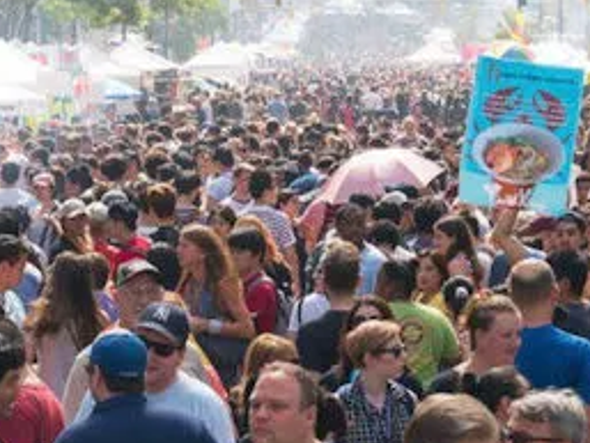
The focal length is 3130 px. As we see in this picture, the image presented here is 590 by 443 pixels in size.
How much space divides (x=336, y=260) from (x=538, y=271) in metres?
1.49

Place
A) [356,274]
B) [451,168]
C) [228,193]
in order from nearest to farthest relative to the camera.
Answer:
[356,274]
[228,193]
[451,168]

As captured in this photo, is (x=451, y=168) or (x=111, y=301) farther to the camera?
(x=451, y=168)

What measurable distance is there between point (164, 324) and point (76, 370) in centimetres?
130

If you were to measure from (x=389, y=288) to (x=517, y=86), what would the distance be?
20.7ft

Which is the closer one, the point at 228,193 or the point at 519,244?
the point at 519,244

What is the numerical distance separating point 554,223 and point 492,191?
802 mm

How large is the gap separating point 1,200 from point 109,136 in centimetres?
2125

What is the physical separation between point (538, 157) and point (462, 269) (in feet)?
11.8

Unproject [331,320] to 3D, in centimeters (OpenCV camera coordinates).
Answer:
(15, 40, 1276)

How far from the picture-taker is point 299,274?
19.9 meters

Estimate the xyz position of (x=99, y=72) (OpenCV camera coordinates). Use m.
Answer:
(-3.62, -2.77, 58.30)

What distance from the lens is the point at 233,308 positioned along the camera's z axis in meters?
13.7

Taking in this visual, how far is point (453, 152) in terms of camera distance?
2952 cm

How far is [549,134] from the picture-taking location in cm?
1850

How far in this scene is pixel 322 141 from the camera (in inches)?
1268

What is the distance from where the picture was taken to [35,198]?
932 inches

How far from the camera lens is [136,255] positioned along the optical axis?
16.5 m

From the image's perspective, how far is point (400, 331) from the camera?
37.8ft

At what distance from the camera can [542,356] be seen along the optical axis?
11.4 meters

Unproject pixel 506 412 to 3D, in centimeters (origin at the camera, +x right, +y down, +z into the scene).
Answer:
(62, 56, 920)

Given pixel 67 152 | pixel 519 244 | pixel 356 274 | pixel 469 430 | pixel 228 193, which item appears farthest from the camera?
pixel 67 152
